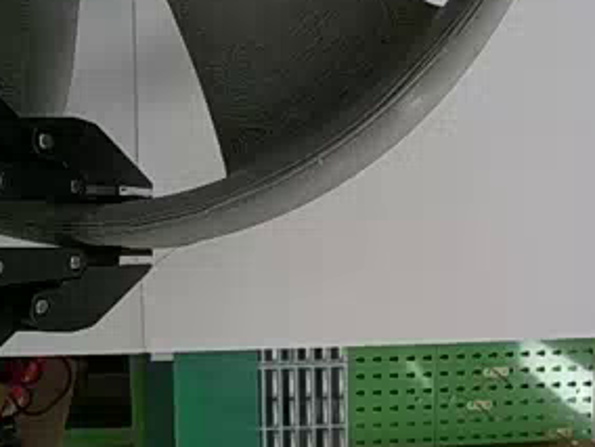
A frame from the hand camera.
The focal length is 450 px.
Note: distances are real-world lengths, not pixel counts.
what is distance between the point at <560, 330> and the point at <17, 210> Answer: Approximately 44.5 centimeters.
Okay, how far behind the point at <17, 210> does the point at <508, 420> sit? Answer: My estimate is 116.6 centimeters.
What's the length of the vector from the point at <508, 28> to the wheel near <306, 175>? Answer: I get 37.0 centimeters.
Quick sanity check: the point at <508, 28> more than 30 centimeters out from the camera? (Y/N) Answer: Y
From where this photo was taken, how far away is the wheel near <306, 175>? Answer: It's roughly 12.0 centimeters from the lens.
